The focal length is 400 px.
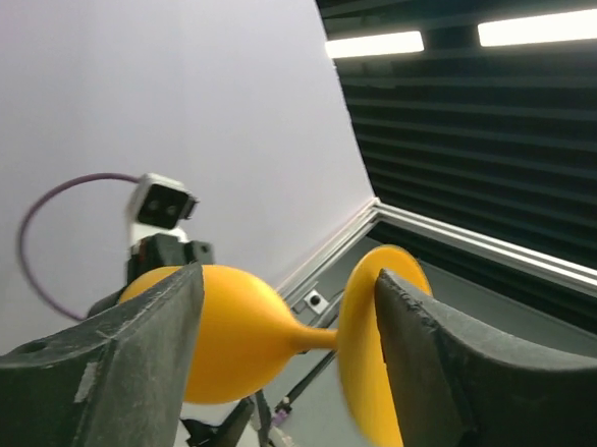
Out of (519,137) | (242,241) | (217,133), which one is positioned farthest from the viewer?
(519,137)

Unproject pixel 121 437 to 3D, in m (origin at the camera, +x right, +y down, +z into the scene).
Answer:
(-0.036, 0.043, 0.079)

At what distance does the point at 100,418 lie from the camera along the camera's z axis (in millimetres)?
71

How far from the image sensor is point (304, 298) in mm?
933

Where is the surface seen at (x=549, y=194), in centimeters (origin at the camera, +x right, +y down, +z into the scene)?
(152.1, -17.3, 242.4)

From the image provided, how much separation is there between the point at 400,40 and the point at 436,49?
247 millimetres

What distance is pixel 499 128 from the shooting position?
7.749 ft

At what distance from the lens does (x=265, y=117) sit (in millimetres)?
762

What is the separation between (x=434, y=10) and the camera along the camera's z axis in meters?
2.14

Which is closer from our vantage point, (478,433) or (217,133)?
(478,433)

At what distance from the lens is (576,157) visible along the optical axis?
2.15 meters

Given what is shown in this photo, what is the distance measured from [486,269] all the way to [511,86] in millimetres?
1489

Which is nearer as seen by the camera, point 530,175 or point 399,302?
point 399,302

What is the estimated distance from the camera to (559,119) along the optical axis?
2083 mm

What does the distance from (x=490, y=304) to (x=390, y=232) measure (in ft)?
3.48

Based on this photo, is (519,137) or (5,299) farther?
(519,137)

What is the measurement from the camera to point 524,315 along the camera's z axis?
2885 mm

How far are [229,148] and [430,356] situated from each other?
69.0 cm

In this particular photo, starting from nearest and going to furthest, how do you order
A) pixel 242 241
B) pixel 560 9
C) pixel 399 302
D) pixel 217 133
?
pixel 399 302
pixel 217 133
pixel 242 241
pixel 560 9

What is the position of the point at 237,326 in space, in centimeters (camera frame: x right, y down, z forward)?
(-2.8, 4.7, 18.2)

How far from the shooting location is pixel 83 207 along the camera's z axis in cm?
62.7

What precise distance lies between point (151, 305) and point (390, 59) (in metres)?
2.78

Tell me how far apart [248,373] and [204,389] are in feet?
0.07
